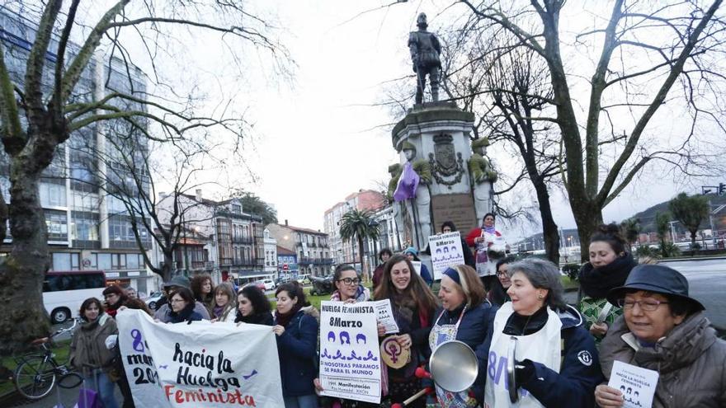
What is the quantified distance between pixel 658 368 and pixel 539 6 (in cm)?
813

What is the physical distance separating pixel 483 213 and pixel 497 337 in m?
6.61

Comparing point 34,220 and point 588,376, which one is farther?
point 34,220

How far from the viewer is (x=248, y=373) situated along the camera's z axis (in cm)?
430

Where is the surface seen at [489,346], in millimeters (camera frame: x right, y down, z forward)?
(840, 946, 2947)

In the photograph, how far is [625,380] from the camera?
208 centimetres

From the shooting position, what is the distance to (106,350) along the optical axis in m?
5.25

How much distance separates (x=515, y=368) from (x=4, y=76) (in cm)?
1199

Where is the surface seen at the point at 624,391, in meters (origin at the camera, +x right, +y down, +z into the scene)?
(1.22, 0.88, 2.08)

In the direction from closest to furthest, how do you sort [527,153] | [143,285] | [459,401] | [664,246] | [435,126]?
[459,401] < [435,126] < [527,153] < [664,246] < [143,285]

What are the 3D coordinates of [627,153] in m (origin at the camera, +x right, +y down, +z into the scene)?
(5.30, -1.01, 8.91)

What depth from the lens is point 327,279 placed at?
3228 cm

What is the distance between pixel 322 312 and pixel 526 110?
1619 centimetres

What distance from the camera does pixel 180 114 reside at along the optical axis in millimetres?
14328

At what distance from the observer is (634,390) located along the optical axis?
2035mm

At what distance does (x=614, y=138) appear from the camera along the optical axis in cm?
1065

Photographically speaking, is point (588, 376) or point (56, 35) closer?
point (588, 376)

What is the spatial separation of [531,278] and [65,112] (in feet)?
40.3

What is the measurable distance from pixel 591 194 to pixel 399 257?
22.3ft

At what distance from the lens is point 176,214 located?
2298cm

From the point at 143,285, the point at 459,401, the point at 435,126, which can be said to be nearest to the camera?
the point at 459,401

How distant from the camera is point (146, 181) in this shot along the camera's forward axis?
2792 cm

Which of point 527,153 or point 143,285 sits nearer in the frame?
point 527,153
